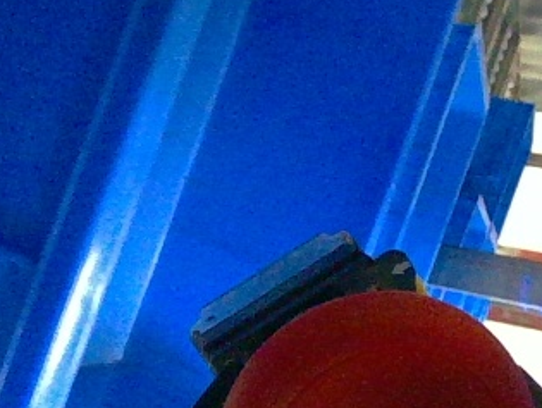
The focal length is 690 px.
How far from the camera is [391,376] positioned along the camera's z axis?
7.4cm

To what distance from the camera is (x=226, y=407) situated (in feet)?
0.25

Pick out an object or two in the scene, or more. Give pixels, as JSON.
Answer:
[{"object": "blue crate wall", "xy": [102, 157]}]

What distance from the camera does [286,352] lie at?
7.7 centimetres

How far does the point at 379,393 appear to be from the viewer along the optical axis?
74 millimetres

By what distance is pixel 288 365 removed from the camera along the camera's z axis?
0.08 m

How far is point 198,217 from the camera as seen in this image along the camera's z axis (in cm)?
60.8

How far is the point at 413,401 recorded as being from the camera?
0.07 m
